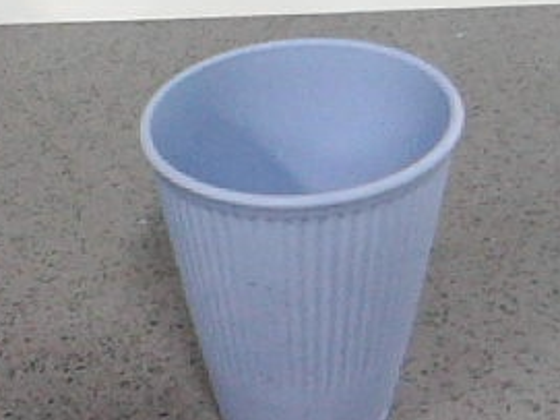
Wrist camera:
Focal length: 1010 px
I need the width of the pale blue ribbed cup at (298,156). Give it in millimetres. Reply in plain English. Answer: The breadth of the pale blue ribbed cup at (298,156) is about 69 millimetres.
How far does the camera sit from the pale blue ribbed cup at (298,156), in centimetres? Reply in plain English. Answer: Looking through the camera, the pale blue ribbed cup at (298,156) is about 30.6 centimetres away.
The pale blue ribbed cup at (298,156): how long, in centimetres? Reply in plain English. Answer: The estimate for the length of the pale blue ribbed cup at (298,156) is 11.6 centimetres.
